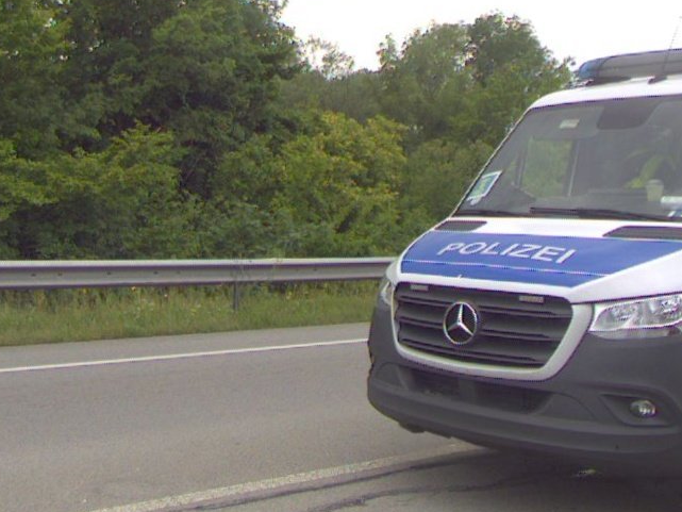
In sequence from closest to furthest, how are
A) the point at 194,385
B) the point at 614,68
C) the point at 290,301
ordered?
the point at 614,68, the point at 194,385, the point at 290,301

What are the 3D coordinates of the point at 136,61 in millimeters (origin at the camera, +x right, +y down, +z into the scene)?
(-4123, -3776, 20667)

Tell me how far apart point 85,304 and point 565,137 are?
7.18m

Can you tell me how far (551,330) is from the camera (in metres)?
5.08

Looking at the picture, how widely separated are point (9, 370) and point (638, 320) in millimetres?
5255

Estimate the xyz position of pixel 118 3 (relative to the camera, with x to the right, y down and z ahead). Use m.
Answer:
(-4.61, -5.02, 21.10)

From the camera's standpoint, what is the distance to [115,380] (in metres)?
8.22

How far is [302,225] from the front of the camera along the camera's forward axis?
18617mm

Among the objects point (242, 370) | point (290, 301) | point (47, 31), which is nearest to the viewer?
point (242, 370)

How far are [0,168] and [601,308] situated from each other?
12179 mm

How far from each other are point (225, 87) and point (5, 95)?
17.6 feet

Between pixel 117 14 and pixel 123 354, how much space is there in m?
13.9

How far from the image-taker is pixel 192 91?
23.4 metres

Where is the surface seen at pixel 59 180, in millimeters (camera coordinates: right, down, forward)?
(-4363, -1107, 15705)

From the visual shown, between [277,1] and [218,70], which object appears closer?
[218,70]

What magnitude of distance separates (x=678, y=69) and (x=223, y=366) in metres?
4.31

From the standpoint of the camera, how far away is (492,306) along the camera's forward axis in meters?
5.40

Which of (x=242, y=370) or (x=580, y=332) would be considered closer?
(x=580, y=332)

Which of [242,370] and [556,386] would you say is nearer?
[556,386]

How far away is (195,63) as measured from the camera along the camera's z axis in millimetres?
20669

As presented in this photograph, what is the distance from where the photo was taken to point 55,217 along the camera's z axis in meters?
16.3

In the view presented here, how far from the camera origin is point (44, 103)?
67.8ft

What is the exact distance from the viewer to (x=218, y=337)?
1087 centimetres
